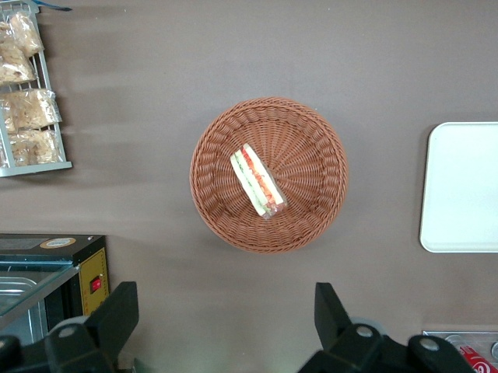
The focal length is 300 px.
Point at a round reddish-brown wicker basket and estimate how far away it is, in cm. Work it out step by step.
Pixel: (311, 133)
Edge pixels: (190, 175), (347, 175)
Span in pixels = 347 − 190 = 157 px
Real span ≈ 29.0 cm
Depth = focal length × real span / span in pixels = 300 × 29.0 / 157 = 55.4 cm
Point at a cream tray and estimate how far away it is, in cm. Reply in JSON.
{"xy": [463, 186], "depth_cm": 60.5}
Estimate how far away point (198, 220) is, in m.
0.64
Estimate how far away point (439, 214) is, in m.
0.62
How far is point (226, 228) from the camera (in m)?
0.60
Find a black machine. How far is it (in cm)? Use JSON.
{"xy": [70, 263], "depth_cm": 53.3}
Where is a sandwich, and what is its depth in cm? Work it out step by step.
Pixel: (257, 183)
Edge pixels: (243, 188), (269, 173)
Span in pixels = √((269 − 243)² + (188 − 173)²) = 30 px
Real span ≈ 5.1 cm
Depth = focal length × real span / span in pixels = 300 × 5.1 / 30 = 51.0 cm
